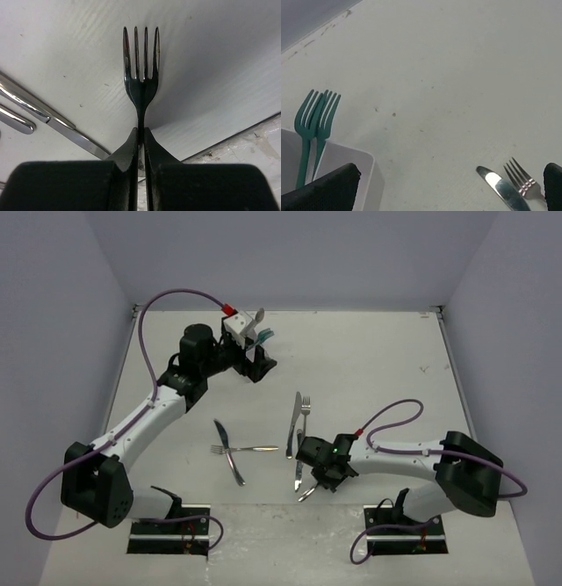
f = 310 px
Say how far the white containers at [367, 198] is from the spot at pixel [553, 179].

24.3 cm

Find the distance between the spot at pixel [469, 93] and the spot at pixel [535, 177].

15.5 cm

From the camera, how far is the white containers at [367, 198]?

32.6 cm

Which sits in front relative to the camera, the spot at pixel [463, 16] or the spot at pixel [553, 179]?

The spot at pixel [553, 179]

how far is it the spot at pixel [558, 49] to the spot at pixel [463, 16]

17.0 cm

At what distance from the camera does the spot at pixel [298, 15] appear?

54.8 cm

Report the depth value at the spot at pixel [535, 177].

38.5 cm

distance camera the spot at pixel [438, 73]

48.1 cm

